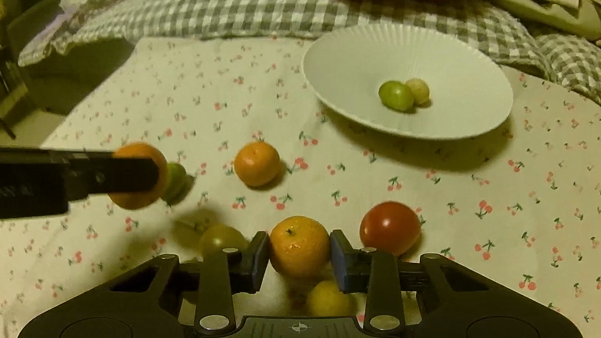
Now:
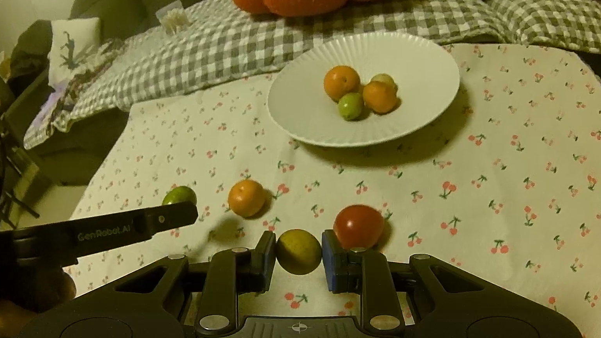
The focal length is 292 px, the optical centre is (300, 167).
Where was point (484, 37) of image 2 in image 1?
[531, 68]
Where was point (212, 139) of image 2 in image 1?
[224, 91]
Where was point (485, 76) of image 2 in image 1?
[526, 106]
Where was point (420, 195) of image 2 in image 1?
[456, 208]
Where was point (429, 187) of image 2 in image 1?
[465, 202]
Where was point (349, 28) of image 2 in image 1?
[398, 17]
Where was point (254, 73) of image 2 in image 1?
[285, 35]
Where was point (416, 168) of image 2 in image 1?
[455, 178]
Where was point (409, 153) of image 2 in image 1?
[448, 160]
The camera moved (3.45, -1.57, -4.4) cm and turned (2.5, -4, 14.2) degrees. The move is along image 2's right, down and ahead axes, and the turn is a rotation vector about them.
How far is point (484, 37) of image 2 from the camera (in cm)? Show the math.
In image 1: (531, 68)
Lens distortion: too large to triangulate
Estimated depth ≈ 31.0 cm
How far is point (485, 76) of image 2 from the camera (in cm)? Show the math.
In image 1: (526, 106)
Lens distortion: too large to triangulate
Estimated depth ≈ 29.5 cm
